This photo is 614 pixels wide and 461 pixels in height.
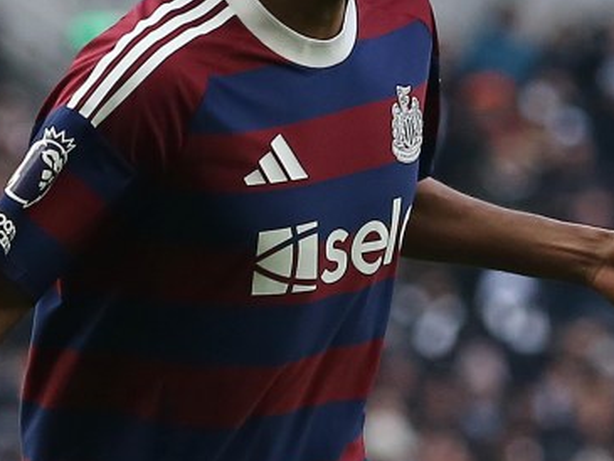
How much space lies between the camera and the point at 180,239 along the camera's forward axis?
8.92 metres

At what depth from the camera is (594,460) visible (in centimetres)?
2943

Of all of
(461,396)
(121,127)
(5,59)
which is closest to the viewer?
(121,127)

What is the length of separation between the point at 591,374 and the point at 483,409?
41.8 inches

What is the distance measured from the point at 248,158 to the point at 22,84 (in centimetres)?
2849

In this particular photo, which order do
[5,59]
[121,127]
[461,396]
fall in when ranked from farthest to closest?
[5,59], [461,396], [121,127]

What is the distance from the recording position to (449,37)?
4028 cm

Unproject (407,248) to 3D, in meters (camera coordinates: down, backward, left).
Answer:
(0.03, -10.10, -0.18)

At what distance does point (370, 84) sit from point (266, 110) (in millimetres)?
424

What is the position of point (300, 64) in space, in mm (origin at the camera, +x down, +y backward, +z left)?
(-275, -9195, 11)

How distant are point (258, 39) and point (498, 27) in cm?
2955

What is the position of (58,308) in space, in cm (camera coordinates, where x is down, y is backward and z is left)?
(13, -912, 41)

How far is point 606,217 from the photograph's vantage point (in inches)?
1320

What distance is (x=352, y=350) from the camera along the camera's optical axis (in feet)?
30.6

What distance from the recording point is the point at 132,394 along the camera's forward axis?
29.6 ft

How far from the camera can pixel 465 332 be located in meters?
31.2

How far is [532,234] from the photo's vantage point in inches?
393

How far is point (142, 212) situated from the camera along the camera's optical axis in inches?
350

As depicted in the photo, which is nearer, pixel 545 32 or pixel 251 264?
pixel 251 264

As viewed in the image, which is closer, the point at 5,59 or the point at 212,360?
the point at 212,360

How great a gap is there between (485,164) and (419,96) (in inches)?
953

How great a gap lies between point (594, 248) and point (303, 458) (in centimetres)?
88

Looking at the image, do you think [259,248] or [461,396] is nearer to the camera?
[259,248]
